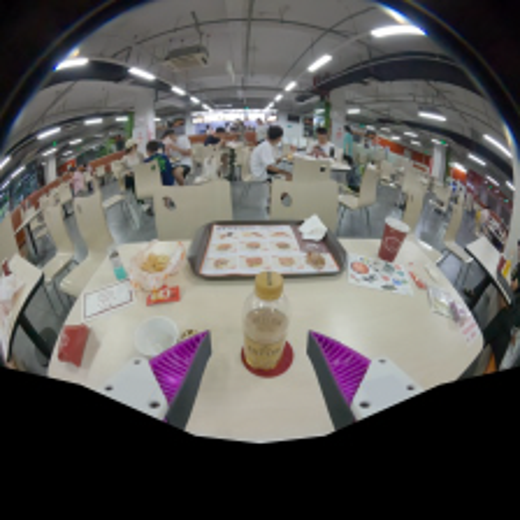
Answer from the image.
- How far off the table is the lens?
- about 32.1 cm
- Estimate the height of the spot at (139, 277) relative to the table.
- about 5.1 cm
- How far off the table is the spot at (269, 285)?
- about 17.8 cm
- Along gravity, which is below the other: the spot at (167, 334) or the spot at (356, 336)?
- the spot at (356, 336)
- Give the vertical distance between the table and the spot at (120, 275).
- about 1.8 cm
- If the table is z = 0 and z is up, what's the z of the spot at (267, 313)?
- about 14.6 cm
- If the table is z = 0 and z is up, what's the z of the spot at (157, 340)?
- about 1.8 cm
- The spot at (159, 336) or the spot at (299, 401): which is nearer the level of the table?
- the spot at (299, 401)
